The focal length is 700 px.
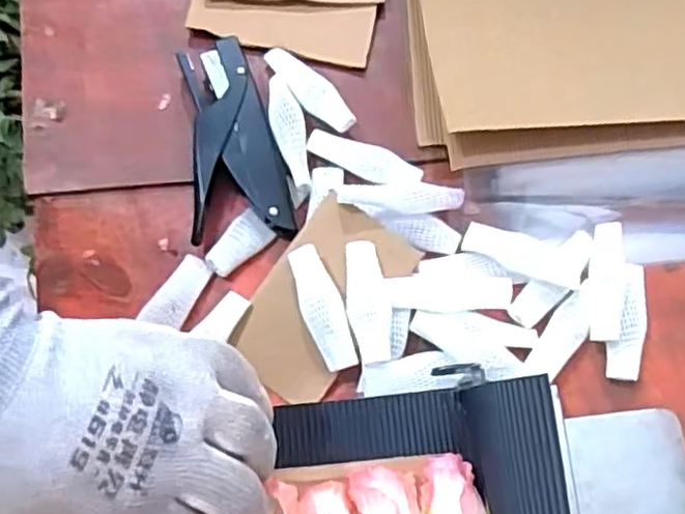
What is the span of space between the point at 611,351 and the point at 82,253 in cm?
38.4

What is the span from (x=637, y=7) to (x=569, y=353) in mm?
284

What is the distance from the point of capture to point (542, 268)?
0.500 m

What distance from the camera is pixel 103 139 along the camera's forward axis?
53.3 cm

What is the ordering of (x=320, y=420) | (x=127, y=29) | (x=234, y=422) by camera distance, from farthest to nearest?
(x=127, y=29) > (x=320, y=420) > (x=234, y=422)

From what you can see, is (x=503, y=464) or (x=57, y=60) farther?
(x=57, y=60)

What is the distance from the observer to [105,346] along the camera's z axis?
0.877ft

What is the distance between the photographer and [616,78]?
1.855 ft

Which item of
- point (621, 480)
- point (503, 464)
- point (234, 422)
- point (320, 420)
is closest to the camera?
point (234, 422)

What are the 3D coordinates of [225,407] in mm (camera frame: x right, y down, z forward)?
(-45, 59, 271)

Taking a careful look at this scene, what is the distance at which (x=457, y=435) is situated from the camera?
355mm

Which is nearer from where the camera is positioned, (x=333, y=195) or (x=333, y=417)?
(x=333, y=417)

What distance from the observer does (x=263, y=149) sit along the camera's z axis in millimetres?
526

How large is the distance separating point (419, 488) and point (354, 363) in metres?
0.140

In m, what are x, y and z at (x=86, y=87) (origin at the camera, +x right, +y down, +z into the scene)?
(-0.195, -0.129, 0.554)

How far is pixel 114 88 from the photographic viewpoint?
1.813 ft

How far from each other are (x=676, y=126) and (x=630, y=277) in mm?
109

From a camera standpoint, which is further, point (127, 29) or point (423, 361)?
point (127, 29)

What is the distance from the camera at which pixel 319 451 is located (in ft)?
1.153

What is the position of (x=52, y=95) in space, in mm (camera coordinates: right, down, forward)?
(-219, -121, 549)

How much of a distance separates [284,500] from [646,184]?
1.179 ft

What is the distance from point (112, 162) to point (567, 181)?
1.088 feet

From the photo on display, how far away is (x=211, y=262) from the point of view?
0.499m
